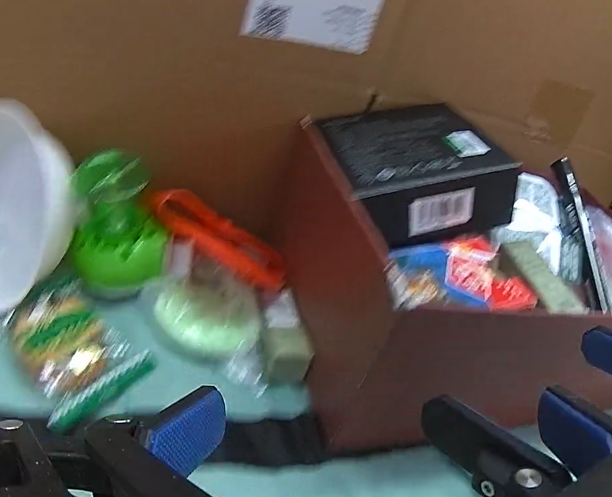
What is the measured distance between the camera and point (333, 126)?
1.035ft

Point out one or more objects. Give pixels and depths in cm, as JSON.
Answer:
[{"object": "green plastic toy", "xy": [118, 230], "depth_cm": 28.3}, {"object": "white label", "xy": [314, 13], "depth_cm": 28.2}, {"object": "teal worktop", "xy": [320, 493], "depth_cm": 22.4}, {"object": "green printed packet", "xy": [70, 338], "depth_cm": 23.4}, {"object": "dark red box", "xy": [496, 351], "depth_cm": 22.0}, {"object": "black carton", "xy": [422, 169], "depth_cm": 25.9}]

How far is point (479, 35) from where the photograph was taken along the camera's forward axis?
31.7 centimetres

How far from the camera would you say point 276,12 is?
275mm

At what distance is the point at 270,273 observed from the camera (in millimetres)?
303

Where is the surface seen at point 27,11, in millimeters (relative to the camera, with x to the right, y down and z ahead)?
(-163, -133, 230)

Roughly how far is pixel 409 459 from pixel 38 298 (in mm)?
222

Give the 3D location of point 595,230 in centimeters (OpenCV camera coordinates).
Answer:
(19.9, -1.4, 30.6)

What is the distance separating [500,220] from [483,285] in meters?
0.052

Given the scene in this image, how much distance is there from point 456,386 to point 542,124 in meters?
0.267

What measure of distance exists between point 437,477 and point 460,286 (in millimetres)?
107

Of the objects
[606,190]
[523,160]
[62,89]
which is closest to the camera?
[62,89]

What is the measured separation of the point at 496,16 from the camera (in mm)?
309

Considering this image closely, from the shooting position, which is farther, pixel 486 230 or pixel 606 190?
pixel 606 190

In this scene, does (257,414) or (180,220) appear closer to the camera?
(257,414)

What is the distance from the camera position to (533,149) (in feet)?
1.320

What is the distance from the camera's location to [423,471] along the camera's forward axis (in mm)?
248

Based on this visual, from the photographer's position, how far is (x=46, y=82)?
0.261 meters
